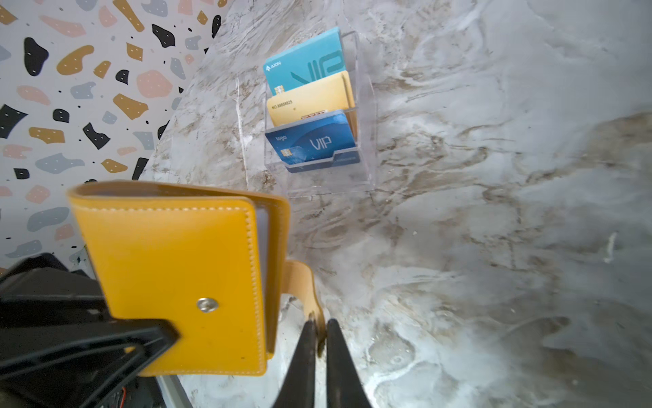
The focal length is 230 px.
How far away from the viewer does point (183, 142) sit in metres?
0.416

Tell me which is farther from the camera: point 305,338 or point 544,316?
point 544,316

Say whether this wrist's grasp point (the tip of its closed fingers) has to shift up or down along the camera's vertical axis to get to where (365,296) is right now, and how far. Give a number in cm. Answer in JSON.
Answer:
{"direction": "down", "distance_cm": 2.6}

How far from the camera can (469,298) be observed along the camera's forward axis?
6.39 inches

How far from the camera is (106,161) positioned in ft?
1.555

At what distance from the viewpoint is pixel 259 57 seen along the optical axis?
1.224ft

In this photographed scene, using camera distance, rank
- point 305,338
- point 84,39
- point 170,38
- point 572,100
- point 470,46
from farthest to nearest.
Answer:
point 170,38 > point 84,39 > point 470,46 > point 572,100 > point 305,338

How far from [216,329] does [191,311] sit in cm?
1.5

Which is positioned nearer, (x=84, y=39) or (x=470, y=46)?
(x=470, y=46)

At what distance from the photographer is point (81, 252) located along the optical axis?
49.1 centimetres

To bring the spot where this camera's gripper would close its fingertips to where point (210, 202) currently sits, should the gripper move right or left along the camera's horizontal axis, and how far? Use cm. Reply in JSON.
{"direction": "left", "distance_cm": 4.1}

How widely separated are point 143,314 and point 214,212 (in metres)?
0.065

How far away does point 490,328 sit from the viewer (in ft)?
0.501

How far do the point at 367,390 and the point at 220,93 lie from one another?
44.0 cm

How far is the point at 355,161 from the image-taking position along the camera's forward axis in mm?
230

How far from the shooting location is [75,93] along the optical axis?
1.350ft

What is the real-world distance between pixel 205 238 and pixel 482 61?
0.842 ft

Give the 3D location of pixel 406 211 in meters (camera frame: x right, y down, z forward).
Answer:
(0.075, 0.008, 0.199)

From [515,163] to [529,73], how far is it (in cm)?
7.4

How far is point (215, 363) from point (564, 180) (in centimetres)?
24.5

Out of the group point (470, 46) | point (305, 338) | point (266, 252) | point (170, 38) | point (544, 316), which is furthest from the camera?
point (170, 38)

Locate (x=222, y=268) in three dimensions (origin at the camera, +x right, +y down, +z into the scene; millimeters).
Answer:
(-42, 27, 98)

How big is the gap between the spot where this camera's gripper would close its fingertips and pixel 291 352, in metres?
0.146

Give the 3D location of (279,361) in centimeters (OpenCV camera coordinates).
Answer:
(-4.0, 14.1, 21.6)

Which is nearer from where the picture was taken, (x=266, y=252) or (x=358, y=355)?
(x=266, y=252)

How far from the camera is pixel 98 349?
103 mm

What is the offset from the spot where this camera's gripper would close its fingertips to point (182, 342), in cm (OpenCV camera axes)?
(-6.9, 1.7, 2.2)
